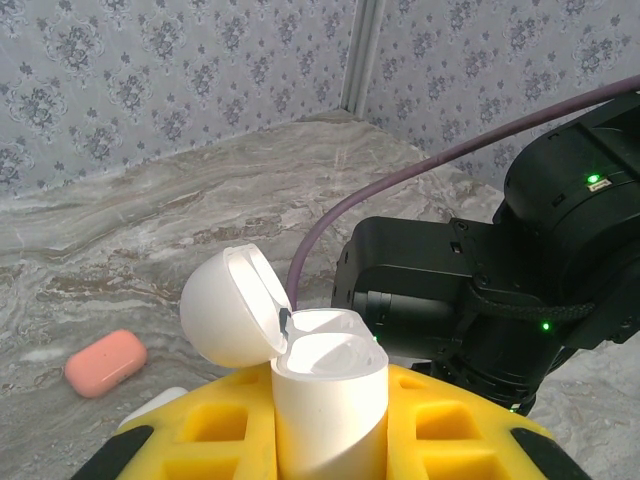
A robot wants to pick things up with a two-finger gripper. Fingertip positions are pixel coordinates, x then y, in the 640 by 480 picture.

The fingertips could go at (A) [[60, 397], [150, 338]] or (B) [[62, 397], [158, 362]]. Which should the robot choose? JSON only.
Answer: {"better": "A", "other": "slips"}

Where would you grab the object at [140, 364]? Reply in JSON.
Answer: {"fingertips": [[92, 341], [127, 390]]}

